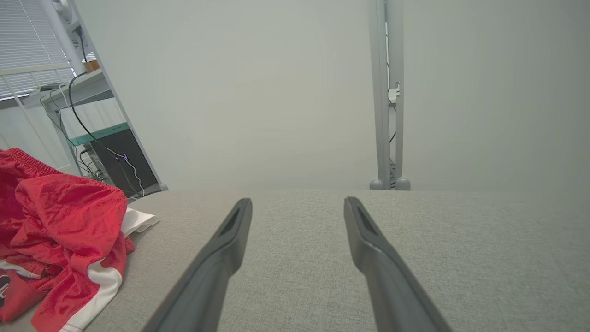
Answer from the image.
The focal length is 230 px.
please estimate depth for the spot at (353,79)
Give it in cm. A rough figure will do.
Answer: 58
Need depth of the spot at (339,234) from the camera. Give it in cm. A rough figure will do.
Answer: 30
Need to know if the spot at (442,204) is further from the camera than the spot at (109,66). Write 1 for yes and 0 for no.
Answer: 0
